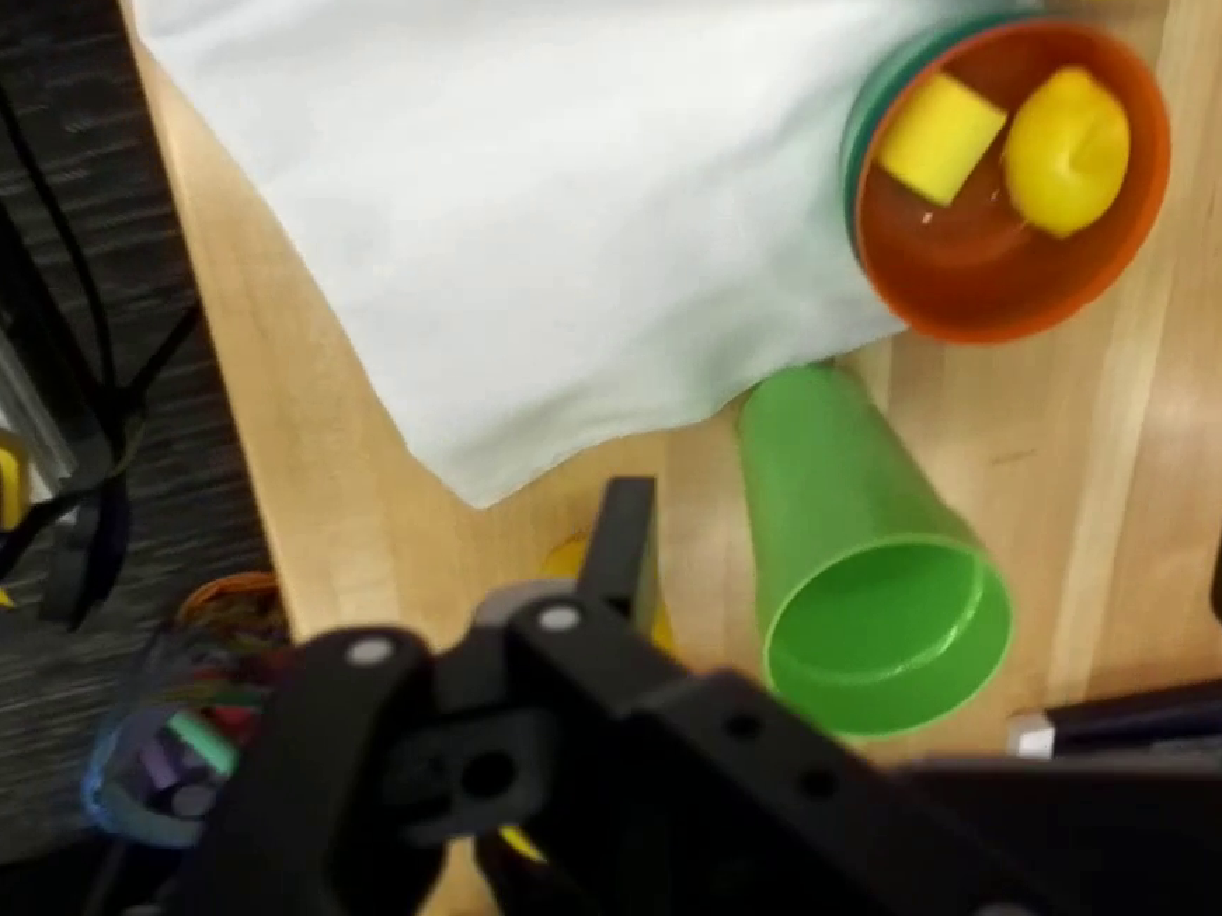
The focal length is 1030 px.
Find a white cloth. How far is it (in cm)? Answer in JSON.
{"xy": [557, 187], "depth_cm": 40.6}
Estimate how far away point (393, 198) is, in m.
0.40
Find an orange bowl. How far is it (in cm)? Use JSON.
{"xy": [994, 286], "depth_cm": 43.3}
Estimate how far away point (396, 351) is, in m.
0.42
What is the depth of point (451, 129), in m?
0.39
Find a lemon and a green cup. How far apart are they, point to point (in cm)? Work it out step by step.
Lemon: pixel (1065, 150), depth ≈ 37.9 cm
Green cup: pixel (852, 497), depth ≈ 37.3 cm
Gap in the image plane ≈ 15.0 cm
Depth gap = 37.9 - 37.3 = 0.6 cm
Straight-line distance = √(gap in the image plane² + depth gap²) = √(15.0² + 0.6²) = 15.0 cm
